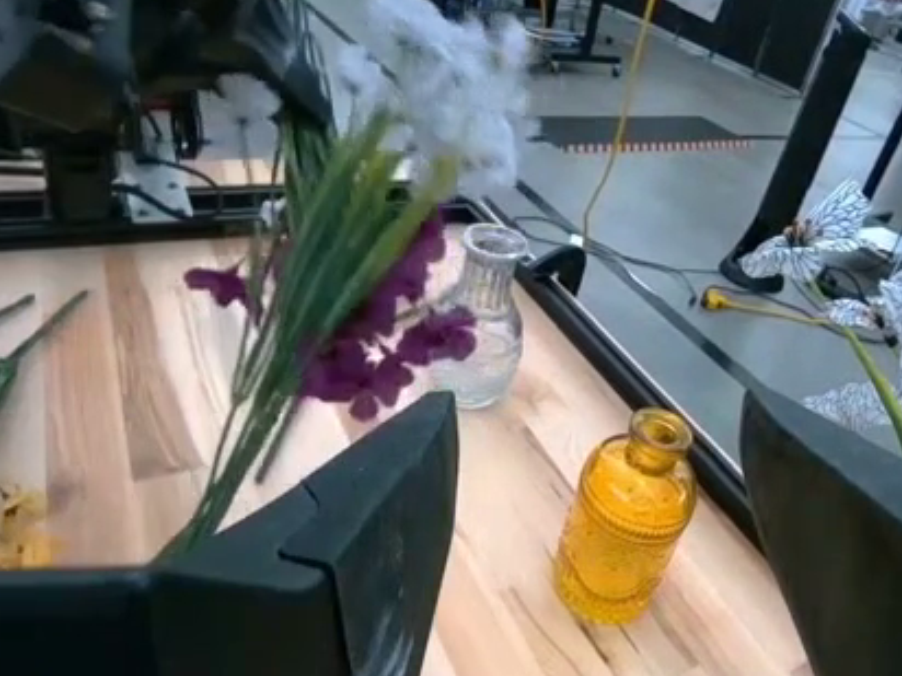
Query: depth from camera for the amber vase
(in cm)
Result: 38.1
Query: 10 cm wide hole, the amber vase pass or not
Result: yes
